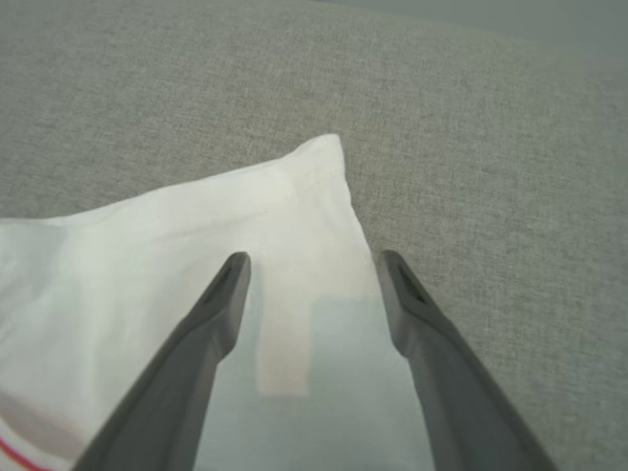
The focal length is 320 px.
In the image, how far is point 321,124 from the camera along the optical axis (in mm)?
139

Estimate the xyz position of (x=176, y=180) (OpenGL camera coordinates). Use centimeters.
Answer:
(-5.4, 2.1, -12.4)

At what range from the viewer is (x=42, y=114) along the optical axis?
13.2 centimetres

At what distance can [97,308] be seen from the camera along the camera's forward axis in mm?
105

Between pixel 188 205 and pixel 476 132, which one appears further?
pixel 476 132

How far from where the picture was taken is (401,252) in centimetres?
12.1

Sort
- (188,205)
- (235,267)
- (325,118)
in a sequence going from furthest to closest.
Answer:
1. (325,118)
2. (188,205)
3. (235,267)

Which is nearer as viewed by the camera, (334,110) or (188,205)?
(188,205)

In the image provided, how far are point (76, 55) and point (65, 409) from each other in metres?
0.155

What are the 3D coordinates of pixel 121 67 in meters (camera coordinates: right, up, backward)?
(-0.090, 0.079, -0.145)

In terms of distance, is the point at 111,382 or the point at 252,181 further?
the point at 252,181

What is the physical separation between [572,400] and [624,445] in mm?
23

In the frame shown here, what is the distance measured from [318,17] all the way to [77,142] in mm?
133

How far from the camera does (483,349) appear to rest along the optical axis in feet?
0.367

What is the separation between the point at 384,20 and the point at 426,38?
25mm

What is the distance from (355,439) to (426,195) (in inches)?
3.56

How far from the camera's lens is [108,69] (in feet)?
0.471

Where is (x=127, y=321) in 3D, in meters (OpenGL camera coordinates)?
(-0.062, -0.029, -0.105)

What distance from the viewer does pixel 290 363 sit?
107mm

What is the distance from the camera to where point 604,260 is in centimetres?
12.5

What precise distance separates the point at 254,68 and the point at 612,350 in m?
0.183

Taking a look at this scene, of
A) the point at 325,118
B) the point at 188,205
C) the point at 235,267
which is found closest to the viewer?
the point at 235,267

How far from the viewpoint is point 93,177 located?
123 mm
